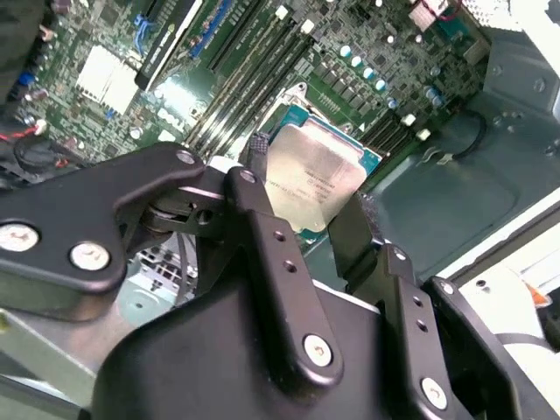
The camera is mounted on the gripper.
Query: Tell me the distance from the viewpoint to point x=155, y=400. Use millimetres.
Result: 48 millimetres
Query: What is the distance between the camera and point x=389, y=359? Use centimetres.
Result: 7.6 centimetres
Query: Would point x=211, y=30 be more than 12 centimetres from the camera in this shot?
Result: Yep
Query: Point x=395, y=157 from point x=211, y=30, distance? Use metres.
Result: 0.194 metres
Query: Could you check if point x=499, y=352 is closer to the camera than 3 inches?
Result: Nope
